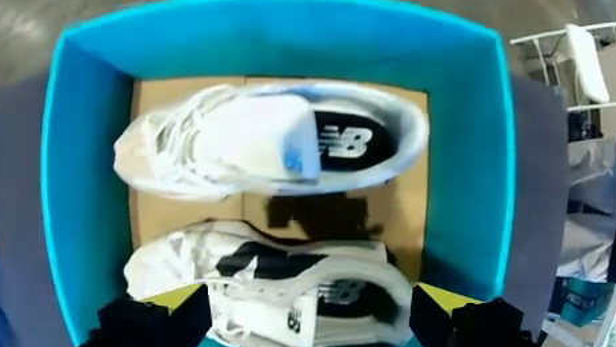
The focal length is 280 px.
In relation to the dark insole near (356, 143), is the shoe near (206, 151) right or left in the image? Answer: Left.
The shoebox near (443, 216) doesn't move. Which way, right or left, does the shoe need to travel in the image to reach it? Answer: Right.
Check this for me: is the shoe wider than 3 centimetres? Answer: Yes.
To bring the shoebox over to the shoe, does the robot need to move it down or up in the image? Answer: Up.
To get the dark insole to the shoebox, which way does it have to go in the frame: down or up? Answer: Down.
